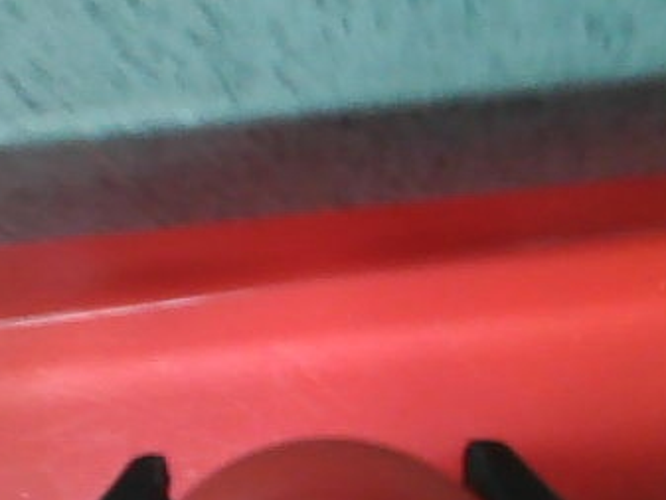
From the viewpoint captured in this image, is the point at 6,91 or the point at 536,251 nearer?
the point at 6,91

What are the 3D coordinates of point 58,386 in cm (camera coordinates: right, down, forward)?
(-6.1, 3.0, 21.6)

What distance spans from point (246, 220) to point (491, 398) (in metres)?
0.068

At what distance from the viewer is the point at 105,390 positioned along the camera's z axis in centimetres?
21.5

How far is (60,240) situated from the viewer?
18.4 centimetres

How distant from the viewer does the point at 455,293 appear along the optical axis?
0.220 m

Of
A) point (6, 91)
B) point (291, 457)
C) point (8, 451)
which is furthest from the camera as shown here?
point (8, 451)

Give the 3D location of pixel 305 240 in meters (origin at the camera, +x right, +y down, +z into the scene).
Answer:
(-0.006, -0.002, 0.203)

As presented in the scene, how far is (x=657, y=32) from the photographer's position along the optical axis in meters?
0.141

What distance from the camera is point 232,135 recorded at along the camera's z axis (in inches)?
5.66

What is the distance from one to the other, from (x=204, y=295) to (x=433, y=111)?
0.303 feet

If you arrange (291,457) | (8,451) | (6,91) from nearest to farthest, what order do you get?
(291,457) < (6,91) < (8,451)

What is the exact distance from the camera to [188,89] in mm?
139

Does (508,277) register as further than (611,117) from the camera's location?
Yes

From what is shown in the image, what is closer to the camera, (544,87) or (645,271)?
(544,87)

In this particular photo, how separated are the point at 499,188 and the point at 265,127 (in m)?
0.052

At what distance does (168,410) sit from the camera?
213mm

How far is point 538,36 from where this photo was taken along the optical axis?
0.141 metres

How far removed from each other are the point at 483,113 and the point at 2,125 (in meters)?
0.070

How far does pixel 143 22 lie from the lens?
0.471 feet

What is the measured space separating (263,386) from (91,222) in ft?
0.204

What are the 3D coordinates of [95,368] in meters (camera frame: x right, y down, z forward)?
(-0.053, 0.027, 0.217)

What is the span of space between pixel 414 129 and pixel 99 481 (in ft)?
0.358
